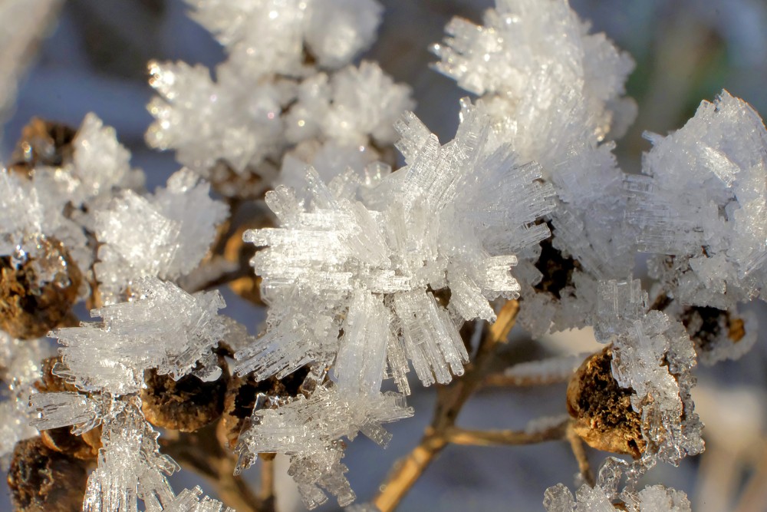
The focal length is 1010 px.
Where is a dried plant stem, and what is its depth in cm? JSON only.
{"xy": [505, 435], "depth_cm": 6.0}
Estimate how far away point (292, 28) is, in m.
0.068
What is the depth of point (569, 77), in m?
0.056
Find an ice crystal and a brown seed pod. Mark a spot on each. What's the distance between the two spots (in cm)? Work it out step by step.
Ice crystal: pixel (396, 252), depth ≈ 4.6 cm
Brown seed pod: pixel (604, 407), depth ≈ 4.9 cm
Difference in the image plane ≈ 1.2 cm
Depth difference = 4.9 - 4.6 = 0.3 cm
Total distance = √(difference in the image plane² + depth difference²) = √(1.2² + 0.3²) = 1.2 cm
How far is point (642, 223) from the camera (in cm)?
5.0
